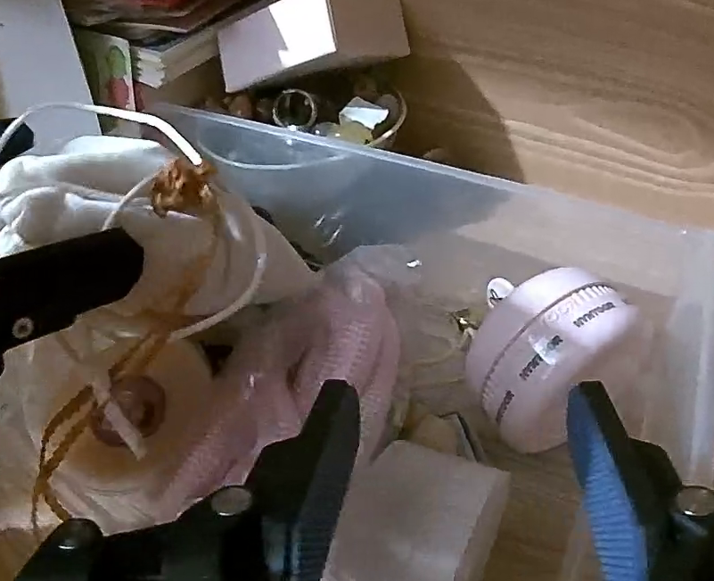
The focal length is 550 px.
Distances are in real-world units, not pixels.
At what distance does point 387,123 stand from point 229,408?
158mm

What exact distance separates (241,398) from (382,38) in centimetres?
18.8

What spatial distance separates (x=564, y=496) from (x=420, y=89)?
0.227 meters

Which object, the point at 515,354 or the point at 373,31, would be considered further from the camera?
the point at 373,31

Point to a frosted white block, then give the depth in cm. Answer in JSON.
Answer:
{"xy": [414, 551], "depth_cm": 10.7}

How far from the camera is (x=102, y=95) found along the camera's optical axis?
0.260 metres

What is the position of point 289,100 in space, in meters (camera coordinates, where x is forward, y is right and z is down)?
(0.257, -0.035, -0.092)

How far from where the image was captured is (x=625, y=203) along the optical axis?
10.79 inches

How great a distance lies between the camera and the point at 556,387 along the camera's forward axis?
0.479ft

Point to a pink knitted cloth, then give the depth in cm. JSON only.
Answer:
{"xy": [352, 337], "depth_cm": 16.5}

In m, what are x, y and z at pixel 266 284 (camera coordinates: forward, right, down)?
(0.165, -0.028, -0.002)

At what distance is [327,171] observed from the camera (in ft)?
0.727

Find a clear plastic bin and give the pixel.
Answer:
(699,293)

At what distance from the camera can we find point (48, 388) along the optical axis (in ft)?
0.466

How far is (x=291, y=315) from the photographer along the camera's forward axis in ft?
0.595

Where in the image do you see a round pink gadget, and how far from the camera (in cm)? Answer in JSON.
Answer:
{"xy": [557, 355], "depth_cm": 14.5}

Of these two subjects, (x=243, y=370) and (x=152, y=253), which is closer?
(x=152, y=253)

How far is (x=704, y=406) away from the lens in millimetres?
113

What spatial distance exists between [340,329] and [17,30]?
0.868 ft

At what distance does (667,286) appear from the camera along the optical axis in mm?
174

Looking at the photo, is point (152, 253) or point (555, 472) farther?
point (555, 472)
